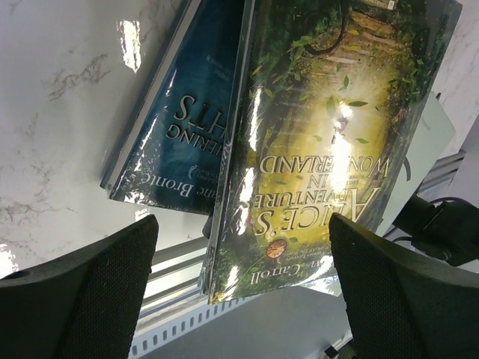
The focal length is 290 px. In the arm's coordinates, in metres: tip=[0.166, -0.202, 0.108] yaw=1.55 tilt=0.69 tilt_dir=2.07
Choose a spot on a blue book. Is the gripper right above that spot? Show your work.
Blue book: at (167, 168)
Going straight down, the gripper lands at: (176, 160)
Error right in the picture ≈ -0.007 m
Error up in the picture ≈ -0.004 m
Picture right, in the arm's axes = (cos(yaw), sin(yaw)) = (cos(1.55), sin(1.55)) = (0.021, 1.000)
Picture up, in the arm's axes = (-sin(yaw), cos(yaw)) = (-1.000, 0.021)
Move = error right × picture right + error up × picture up = -0.007 × (0.021, 1.000) + (-0.004) × (-1.000, 0.021) = (0.004, -0.007) m
New position = tip + move = (0.166, -0.202) + (0.004, -0.007) = (0.170, -0.209) m
Length of the move = √(0.004² + (-0.007)²) = 0.008 m
Lined up (within 0.02 m)? 0.008 < 0.02, so yes
